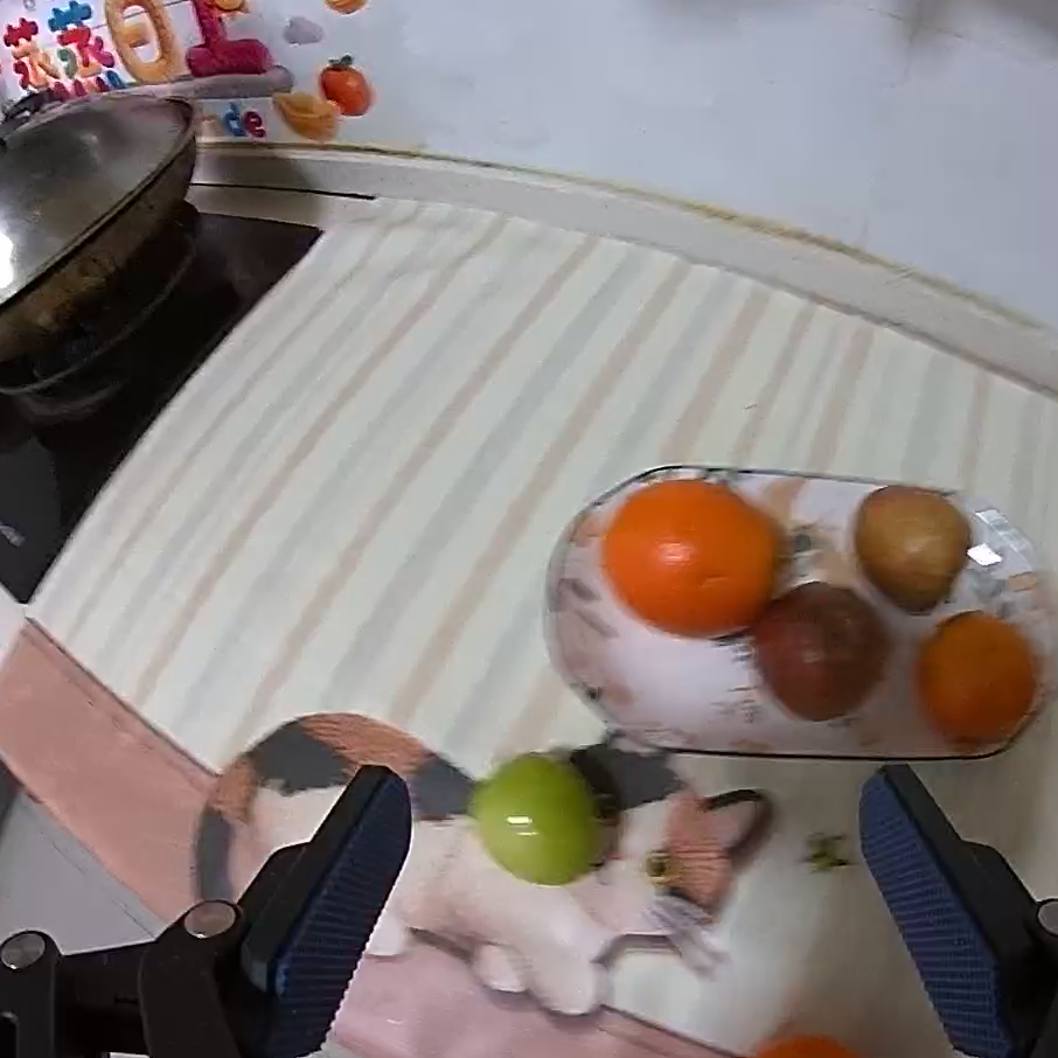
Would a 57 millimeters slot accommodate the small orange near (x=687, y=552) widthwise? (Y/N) N
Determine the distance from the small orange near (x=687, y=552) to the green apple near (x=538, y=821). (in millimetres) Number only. 131
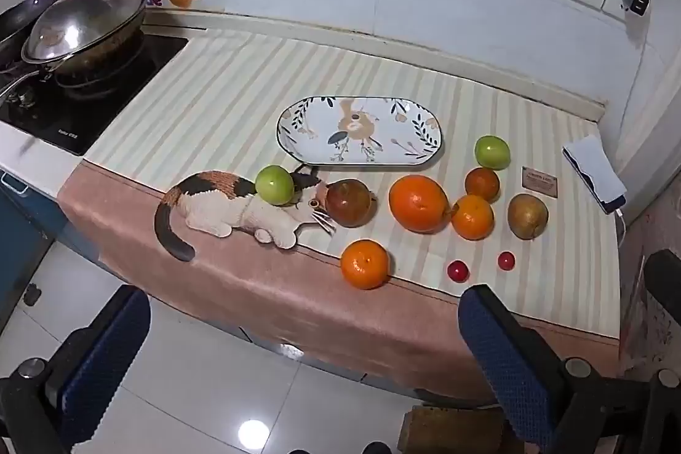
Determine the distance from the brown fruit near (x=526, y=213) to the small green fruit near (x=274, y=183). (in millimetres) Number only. 371
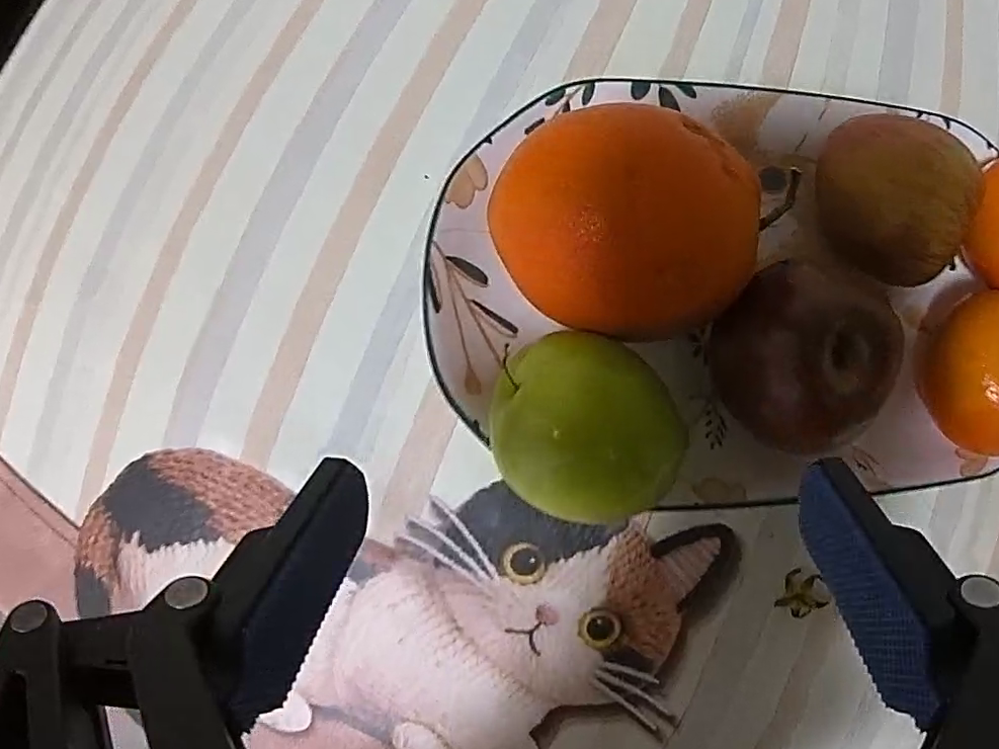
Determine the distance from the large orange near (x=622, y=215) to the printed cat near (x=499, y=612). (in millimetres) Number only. 155
